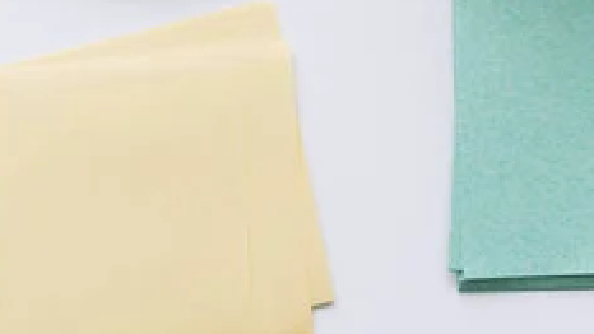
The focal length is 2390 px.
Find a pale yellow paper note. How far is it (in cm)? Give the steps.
Position in the image: (266, 149)
Edges: (146, 31), (332, 297)
Apparent size = √((332 - 146)² + (297 - 31)²) = 325 px
Real size ≈ 7.9 cm
Depth = focal length × real size / apparent size = 2390 × 7.9 / 325 = 58.1 cm
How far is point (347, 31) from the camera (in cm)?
59.1
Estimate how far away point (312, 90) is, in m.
0.589
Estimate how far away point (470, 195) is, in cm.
58.3
